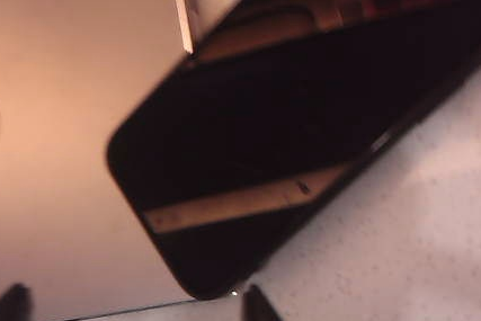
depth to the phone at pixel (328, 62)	18.1 centimeters
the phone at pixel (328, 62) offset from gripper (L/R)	right by 5.6 centimeters
